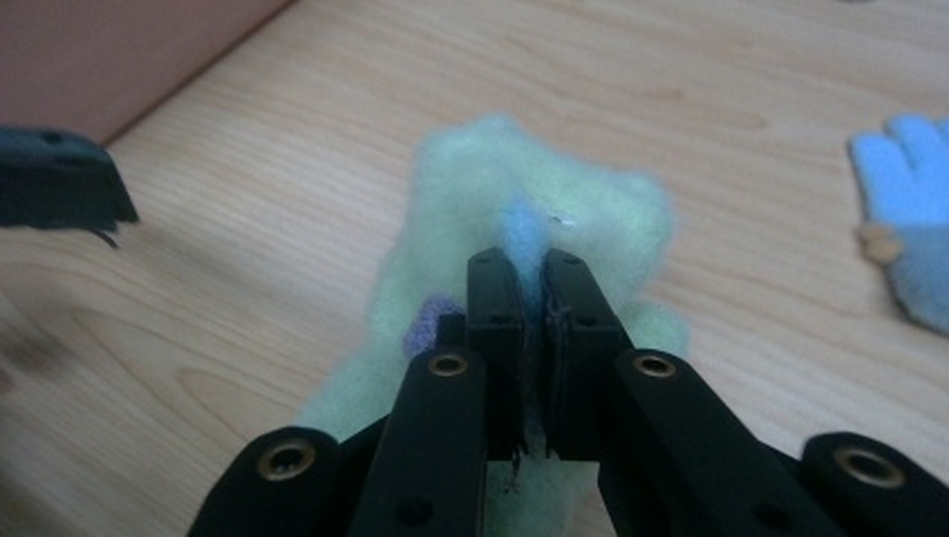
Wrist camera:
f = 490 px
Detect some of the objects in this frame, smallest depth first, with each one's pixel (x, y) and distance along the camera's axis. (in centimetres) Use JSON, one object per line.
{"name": "brown box", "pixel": [90, 68], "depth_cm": 19.2}
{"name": "blue glove", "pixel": [903, 171], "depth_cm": 21.3}

